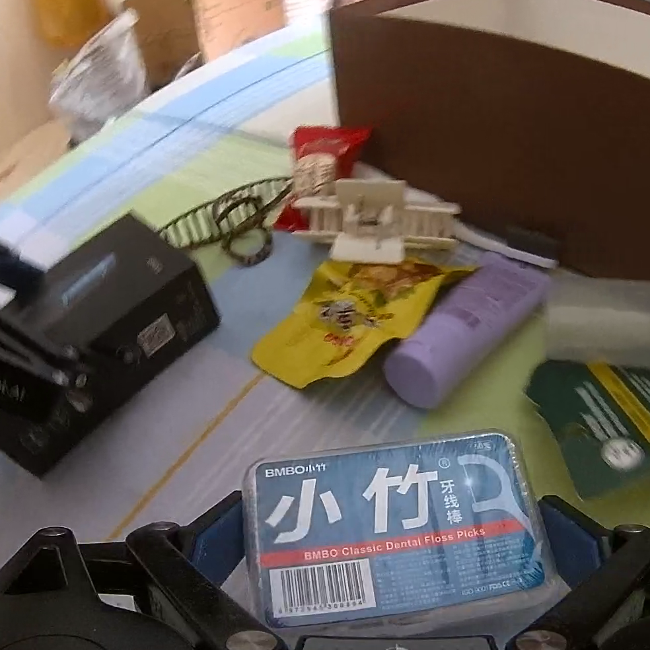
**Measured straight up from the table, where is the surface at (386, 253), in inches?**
0.9 inches.

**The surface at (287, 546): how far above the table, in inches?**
2.5 inches.

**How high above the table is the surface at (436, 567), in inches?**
2.4 inches.

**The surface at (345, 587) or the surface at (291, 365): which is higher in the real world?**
The surface at (345, 587).

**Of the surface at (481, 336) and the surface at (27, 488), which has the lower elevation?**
The surface at (27, 488).

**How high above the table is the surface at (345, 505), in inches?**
2.5 inches.

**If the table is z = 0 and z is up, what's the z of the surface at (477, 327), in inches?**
0.9 inches.

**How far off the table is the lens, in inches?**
7.0 inches.

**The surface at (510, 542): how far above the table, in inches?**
2.3 inches.

